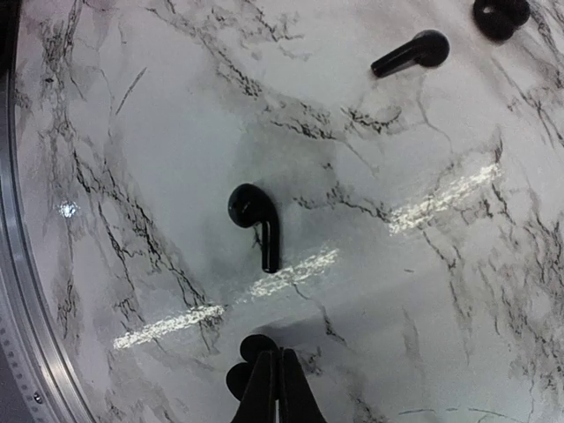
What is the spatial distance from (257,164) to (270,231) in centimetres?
2.6

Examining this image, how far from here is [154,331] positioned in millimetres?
125

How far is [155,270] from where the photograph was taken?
126 mm

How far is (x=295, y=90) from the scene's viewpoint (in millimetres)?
112

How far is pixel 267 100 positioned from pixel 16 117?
219mm

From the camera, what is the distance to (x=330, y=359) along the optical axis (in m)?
0.103

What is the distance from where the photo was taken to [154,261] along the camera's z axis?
0.414ft

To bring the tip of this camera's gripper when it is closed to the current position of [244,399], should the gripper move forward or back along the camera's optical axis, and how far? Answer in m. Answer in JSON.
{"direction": "back", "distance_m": 0.029}

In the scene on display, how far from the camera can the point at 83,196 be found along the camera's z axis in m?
0.143

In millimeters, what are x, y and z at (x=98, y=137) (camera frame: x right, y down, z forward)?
(-95, -38, 141)

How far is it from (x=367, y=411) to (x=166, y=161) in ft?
0.440

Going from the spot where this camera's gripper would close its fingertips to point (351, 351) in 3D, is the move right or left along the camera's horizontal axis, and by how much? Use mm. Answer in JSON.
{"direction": "right", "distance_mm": 27}

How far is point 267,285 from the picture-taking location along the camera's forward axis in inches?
4.39

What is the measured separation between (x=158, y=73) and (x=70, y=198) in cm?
8.6

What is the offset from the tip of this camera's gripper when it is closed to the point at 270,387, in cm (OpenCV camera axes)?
(-0.2, -0.5, -2.3)

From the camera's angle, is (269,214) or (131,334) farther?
(131,334)

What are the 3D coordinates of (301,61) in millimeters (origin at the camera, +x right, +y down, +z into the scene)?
(11, -59, 111)

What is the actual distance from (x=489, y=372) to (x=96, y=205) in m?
0.194

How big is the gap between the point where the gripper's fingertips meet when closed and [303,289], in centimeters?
2.8

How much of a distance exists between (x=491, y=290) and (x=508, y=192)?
0.036 metres

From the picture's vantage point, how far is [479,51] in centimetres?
9.1

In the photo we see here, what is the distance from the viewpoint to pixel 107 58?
0.474 feet

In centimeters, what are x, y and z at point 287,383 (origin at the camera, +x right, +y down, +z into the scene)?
(0.3, 4.6, 7.1)

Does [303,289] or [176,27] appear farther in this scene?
[176,27]
